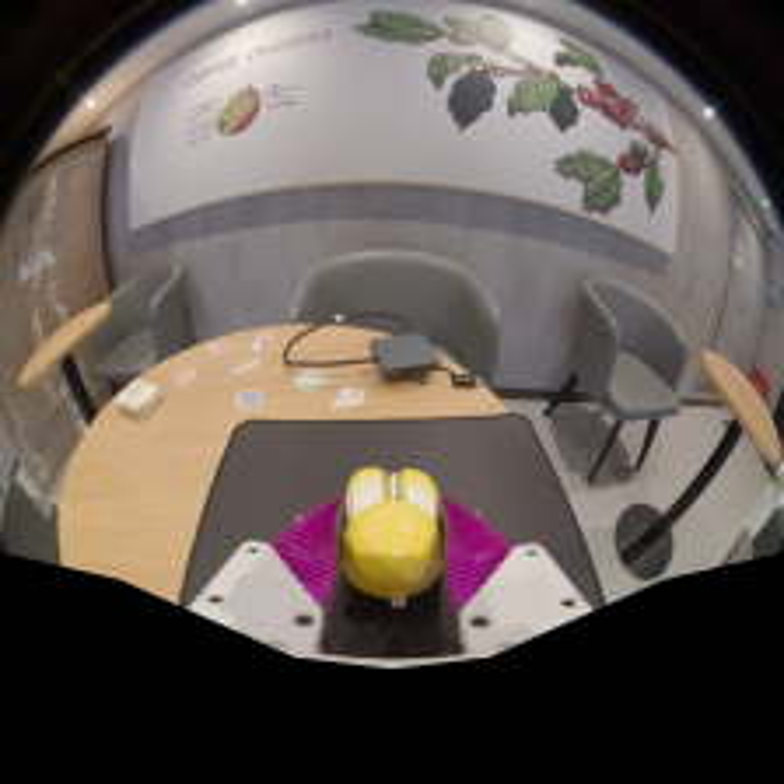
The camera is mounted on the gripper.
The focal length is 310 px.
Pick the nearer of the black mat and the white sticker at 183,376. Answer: It's the black mat.
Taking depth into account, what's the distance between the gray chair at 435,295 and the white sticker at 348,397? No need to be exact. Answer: I'd say 81 cm.
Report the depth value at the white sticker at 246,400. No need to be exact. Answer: About 32 cm.
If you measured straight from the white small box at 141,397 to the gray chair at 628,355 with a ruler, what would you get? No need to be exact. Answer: Straight line: 182 cm.
